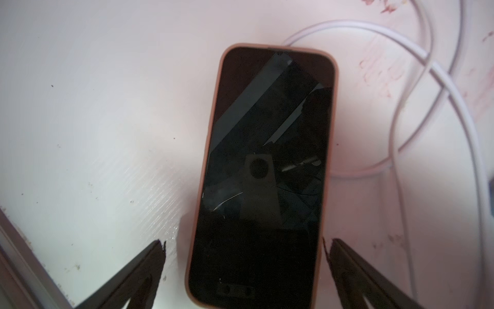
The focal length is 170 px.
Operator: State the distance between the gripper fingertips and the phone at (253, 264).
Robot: 10 mm
